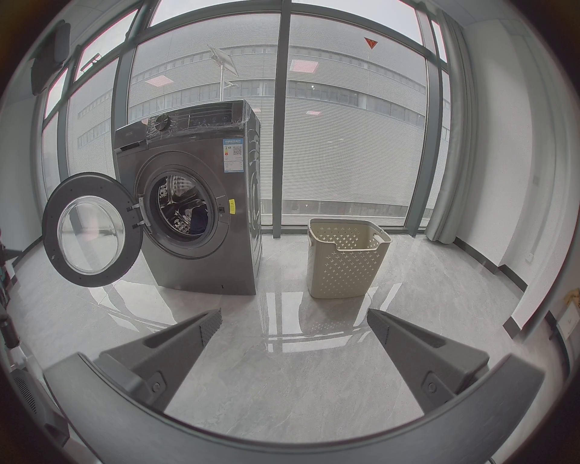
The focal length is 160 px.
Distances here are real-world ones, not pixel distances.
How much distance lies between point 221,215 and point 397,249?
1399 mm

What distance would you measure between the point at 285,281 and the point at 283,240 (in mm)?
483

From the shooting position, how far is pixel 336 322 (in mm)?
639

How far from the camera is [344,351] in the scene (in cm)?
50.9

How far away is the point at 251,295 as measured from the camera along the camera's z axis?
2.501 ft

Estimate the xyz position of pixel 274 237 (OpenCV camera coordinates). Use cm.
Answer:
(-14.4, 5.9, 132.6)

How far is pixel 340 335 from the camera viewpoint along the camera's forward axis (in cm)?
57.5

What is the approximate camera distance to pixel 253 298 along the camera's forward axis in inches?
29.41

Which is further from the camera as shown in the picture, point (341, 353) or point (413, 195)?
point (413, 195)

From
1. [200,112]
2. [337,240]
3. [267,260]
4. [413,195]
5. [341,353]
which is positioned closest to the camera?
[200,112]

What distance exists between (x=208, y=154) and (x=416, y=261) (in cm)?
152.0

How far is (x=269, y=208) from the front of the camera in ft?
4.26

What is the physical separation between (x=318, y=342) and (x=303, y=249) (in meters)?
0.71

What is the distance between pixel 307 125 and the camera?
102.5cm

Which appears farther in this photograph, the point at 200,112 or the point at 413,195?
the point at 413,195

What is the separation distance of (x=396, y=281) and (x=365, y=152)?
3.399ft

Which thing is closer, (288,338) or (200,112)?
(200,112)

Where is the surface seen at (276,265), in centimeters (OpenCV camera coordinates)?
(-9.4, 22.6, 99.5)

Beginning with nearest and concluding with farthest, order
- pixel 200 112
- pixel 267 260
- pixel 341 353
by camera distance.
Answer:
pixel 200 112 → pixel 341 353 → pixel 267 260

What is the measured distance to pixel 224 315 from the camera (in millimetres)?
644

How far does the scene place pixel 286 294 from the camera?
0.79 m

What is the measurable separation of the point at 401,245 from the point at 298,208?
102.1 cm

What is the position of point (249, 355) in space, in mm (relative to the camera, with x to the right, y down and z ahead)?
(-159, 474, 489)
